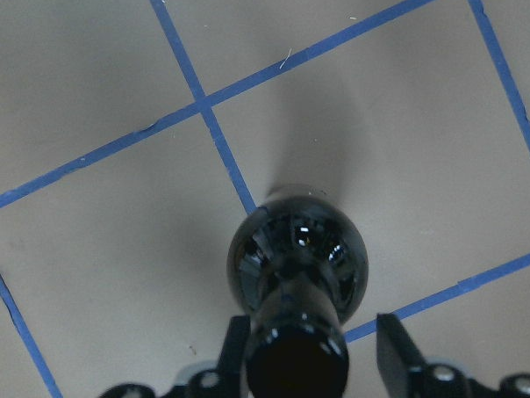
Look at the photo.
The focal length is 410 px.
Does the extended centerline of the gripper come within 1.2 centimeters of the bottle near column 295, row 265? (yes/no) No.
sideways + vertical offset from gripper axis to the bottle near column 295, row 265 Left 0.7 centimeters; up 2.5 centimeters.
